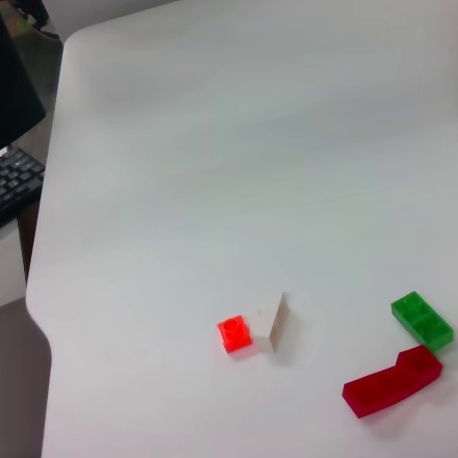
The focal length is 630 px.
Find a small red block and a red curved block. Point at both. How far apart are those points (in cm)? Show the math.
Small red block: pixel (234, 330), depth: about 34.8 cm
Red curved block: pixel (381, 389), depth: about 30.6 cm
Difference in the image plane: about 7.5 cm
Depth difference = 34.8 - 30.6 = 4.2 cm
Total distance = sqrt(difference in the image plane^2 + depth difference^2) = sqrt(7.5^2 + 4.2^2) = 8.6 cm
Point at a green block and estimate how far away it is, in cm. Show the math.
Location: (414, 313)
Edges: (400, 299), (444, 345)
Size in pixels = sqrt((444 - 400)^2 + (345 - 299)^2) = 64 px
Actual size: about 3.2 cm
Distance = focal length * actual size / size in pixels = 630 * 3.2 / 64 = 31.5 cm
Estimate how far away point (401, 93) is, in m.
0.484
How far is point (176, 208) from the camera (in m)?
0.451
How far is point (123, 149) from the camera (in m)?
0.521
